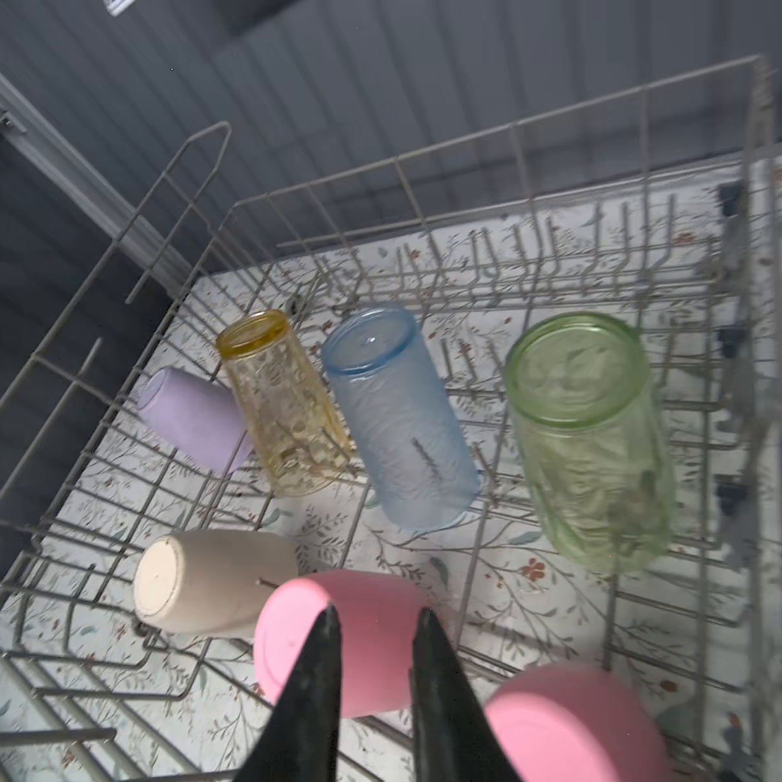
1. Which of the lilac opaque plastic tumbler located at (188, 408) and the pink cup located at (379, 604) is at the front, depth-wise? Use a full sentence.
The lilac opaque plastic tumbler located at (188, 408) and the pink cup located at (379, 604) differ in depth, and the closer of them is the pink cup.
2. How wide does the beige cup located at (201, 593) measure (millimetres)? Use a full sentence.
A gripper closing on the beige cup located at (201, 593) needs an opening of about 93 mm.
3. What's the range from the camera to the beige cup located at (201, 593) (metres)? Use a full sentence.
The beige cup located at (201, 593) lies at roughly 0.305 m from the camera.
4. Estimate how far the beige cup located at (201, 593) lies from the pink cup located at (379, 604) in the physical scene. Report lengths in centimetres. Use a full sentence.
The segment joining the pink cup located at (379, 604) and the beige cup located at (201, 593) has a length of 13.0 cm.
